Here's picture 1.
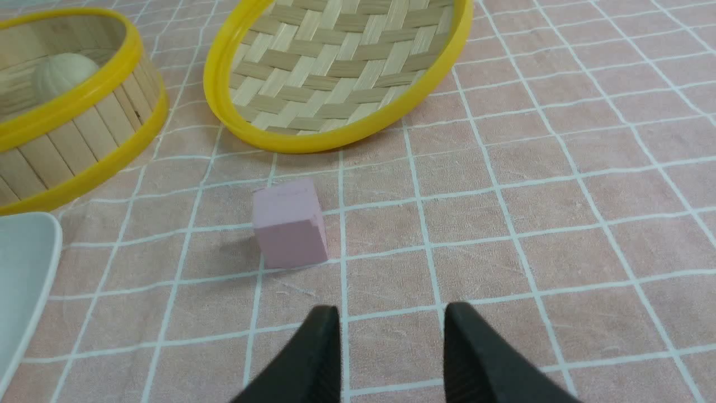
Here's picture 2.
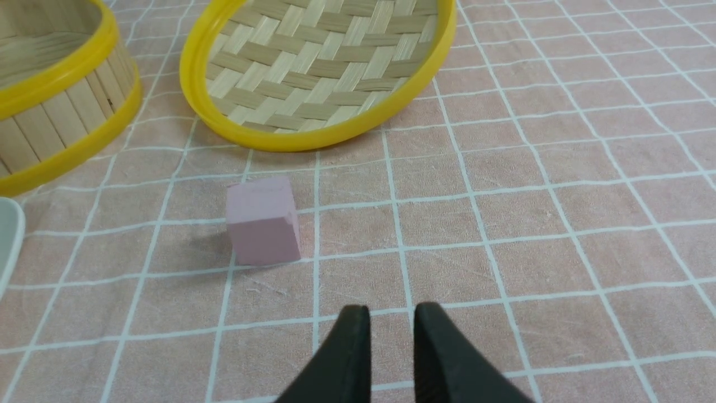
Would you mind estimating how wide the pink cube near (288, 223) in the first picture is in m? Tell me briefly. Just about 0.037 meters.
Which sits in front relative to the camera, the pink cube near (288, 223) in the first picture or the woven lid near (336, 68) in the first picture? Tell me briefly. The pink cube.
